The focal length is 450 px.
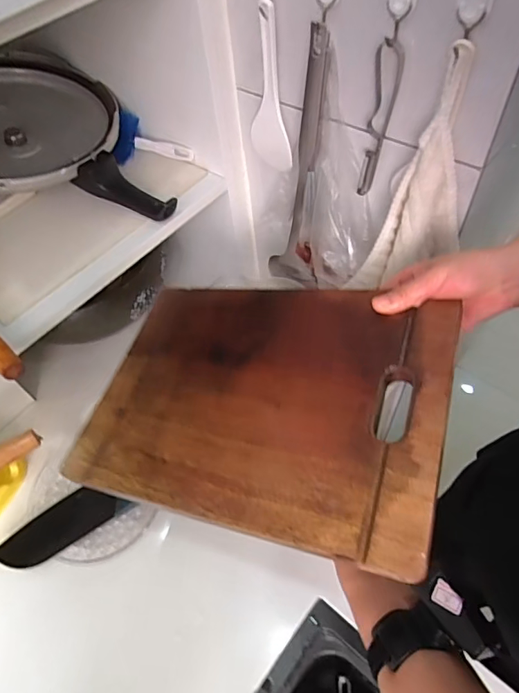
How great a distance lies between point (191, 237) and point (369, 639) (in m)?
0.623

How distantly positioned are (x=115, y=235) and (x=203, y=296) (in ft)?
0.514

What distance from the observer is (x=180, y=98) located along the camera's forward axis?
59.5cm

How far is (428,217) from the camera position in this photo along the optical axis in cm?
48.2

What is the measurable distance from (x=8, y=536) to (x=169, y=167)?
1.877ft

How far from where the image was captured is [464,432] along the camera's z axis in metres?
1.622

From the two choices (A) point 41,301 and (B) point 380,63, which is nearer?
(B) point 380,63

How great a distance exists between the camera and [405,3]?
38.3 centimetres

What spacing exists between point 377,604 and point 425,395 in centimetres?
19.2

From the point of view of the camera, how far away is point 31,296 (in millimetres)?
552

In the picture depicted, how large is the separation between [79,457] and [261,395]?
0.204m

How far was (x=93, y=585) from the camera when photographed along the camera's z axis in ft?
1.948

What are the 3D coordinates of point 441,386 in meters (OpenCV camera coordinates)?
(0.151, 0.033, 0.377)

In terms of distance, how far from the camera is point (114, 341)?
821mm

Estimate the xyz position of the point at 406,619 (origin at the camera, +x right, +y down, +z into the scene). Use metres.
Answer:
(0.124, 0.231, 0.384)

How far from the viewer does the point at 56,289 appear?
21.78 inches

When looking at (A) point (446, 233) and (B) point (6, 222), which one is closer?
(A) point (446, 233)

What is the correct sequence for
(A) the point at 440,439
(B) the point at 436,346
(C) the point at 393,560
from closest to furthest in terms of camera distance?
(C) the point at 393,560 < (A) the point at 440,439 < (B) the point at 436,346

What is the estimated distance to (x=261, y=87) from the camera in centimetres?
55.2

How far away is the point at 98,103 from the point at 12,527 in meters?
0.629

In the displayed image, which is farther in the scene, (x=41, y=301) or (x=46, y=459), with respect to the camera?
(x=46, y=459)

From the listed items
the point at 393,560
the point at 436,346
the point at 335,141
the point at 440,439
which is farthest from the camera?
the point at 335,141

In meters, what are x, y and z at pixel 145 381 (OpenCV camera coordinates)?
(-0.127, 0.039, 0.505)
